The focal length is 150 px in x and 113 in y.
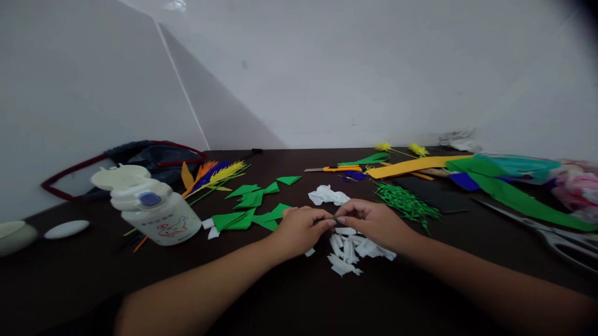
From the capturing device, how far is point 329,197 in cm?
36.3

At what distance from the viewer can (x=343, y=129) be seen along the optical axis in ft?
2.400

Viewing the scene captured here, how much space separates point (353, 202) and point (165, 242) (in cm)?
33.3

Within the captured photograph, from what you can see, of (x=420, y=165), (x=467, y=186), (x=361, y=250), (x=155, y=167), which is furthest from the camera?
(x=420, y=165)

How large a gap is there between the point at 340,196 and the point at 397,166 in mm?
314

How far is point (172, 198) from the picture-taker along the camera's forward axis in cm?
24.2

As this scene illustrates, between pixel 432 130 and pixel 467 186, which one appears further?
pixel 432 130

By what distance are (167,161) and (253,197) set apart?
35.4 centimetres

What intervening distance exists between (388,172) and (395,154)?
236 millimetres

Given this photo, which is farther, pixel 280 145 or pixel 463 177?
pixel 280 145

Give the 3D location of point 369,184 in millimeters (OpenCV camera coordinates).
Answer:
(209, 73, 435)

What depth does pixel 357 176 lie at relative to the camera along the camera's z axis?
48.2cm

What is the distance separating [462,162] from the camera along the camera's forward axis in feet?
1.541

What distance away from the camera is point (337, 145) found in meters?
0.768

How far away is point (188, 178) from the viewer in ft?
1.521

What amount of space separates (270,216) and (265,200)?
0.070 meters

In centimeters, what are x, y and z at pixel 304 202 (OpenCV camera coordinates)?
(1.4, 12.2, 36.9)

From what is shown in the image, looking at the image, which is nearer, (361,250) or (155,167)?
(361,250)

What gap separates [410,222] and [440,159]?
39.0 cm

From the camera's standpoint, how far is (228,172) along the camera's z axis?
0.522 metres

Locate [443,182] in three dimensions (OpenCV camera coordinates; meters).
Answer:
(0.421, 0.064, 0.425)

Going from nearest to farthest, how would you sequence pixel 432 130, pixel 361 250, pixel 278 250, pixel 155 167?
pixel 278 250
pixel 361 250
pixel 155 167
pixel 432 130

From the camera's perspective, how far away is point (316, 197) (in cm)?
37.9
